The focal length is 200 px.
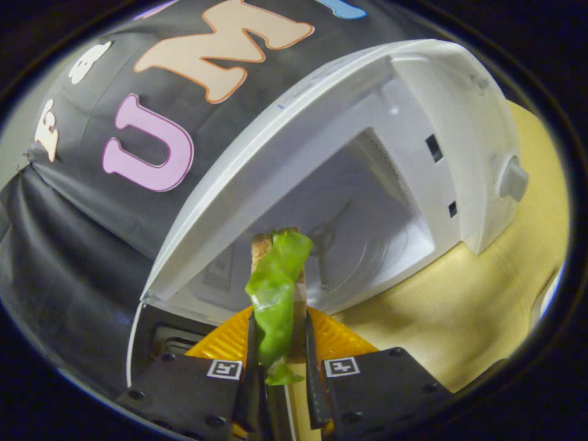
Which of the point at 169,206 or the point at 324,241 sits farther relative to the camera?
the point at 169,206

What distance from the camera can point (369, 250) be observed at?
255 mm

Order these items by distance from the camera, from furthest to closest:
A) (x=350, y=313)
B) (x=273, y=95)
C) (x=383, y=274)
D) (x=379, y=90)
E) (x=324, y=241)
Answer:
(x=273, y=95)
(x=324, y=241)
(x=350, y=313)
(x=383, y=274)
(x=379, y=90)

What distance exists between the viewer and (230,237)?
11.7cm

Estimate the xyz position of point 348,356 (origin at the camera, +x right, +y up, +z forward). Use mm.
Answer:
(28, -73, 70)

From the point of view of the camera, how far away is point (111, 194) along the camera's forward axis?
0.444 metres

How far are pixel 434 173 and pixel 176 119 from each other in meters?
0.518

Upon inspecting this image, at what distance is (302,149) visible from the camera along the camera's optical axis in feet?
0.288

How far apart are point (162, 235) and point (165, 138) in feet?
1.352

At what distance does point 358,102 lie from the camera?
7.6cm

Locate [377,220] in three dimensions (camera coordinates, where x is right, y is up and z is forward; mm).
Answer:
(125, 0, 274)

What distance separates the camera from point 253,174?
0.092 m

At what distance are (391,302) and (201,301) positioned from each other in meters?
0.260

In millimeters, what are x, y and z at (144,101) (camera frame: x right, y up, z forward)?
(-360, 348, 287)

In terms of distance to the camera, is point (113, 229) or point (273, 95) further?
point (113, 229)

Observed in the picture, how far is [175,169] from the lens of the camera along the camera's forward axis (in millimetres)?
454

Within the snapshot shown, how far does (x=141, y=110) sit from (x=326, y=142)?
529 mm

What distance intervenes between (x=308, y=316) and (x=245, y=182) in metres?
0.101

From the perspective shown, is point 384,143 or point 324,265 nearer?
point 384,143

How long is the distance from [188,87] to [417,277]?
0.608m

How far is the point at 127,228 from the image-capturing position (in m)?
0.555

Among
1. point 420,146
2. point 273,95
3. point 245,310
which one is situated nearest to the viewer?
point 420,146

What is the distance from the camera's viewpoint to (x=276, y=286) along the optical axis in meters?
0.111
